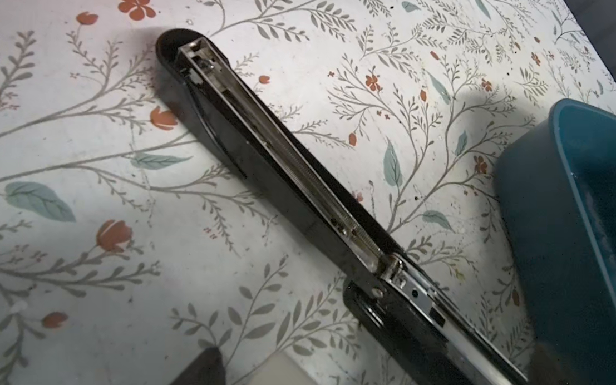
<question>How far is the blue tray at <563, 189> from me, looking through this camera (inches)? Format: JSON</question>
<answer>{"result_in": 8.2}</answer>
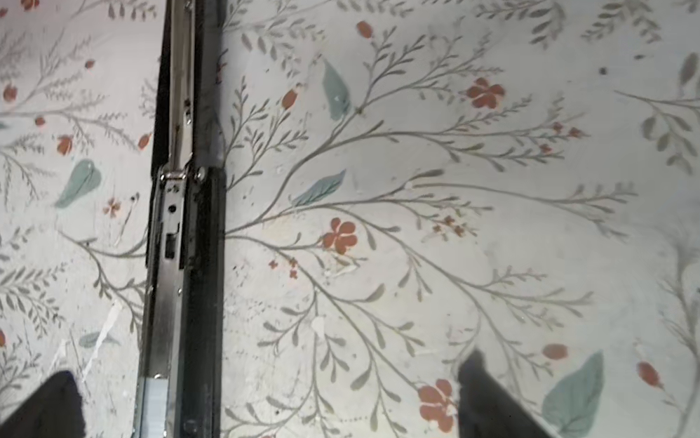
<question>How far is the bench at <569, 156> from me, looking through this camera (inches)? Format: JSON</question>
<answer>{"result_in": 8.6}</answer>
